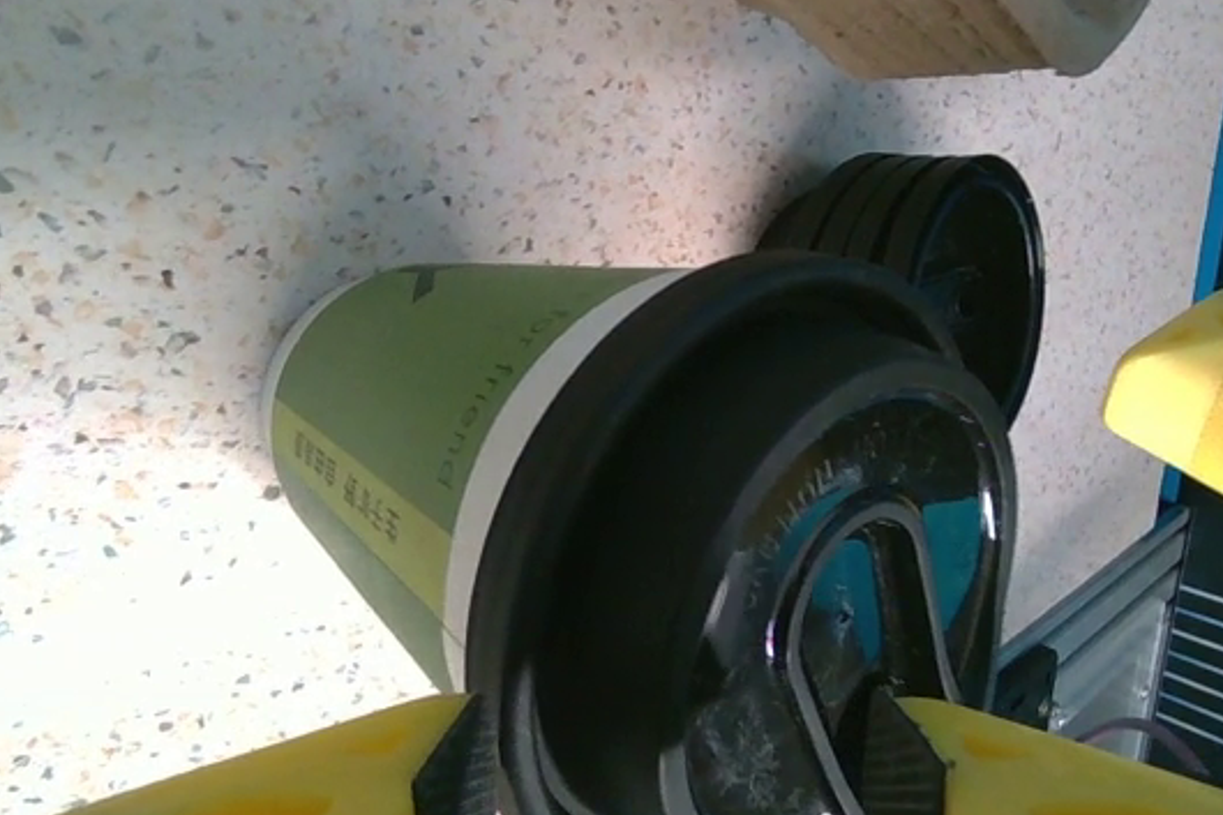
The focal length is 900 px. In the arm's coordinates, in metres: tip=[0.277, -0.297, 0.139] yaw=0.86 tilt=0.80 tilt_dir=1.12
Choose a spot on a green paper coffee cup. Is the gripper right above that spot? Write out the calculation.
Green paper coffee cup: pixel (409, 389)
Going straight down, the gripper lands at: (681, 739)
Error right in the picture ≈ 0.003 m
Error up in the picture ≈ 0.027 m
Picture right, in the arm's axes = (cos(yaw), sin(yaw)) = (cos(0.86), sin(0.86)) = (0.652, 0.758)
Picture up, in the arm's axes = (-sin(yaw), cos(yaw)) = (-0.758, 0.652)
Move = error right * picture right + error up * picture up = 0.003 * (0.652, 0.758) + 0.027 * (-0.758, 0.652) = (-0.019, 0.020) m
New position = tip + move = (0.277, -0.297) + (-0.019, 0.020) = (0.258, -0.277) m
Distance to move = sqrt((-0.019)^2 + 0.020^2) = 0.028 m
Lined up (within 0.02 m)? 0.028 >= 0.02, so no
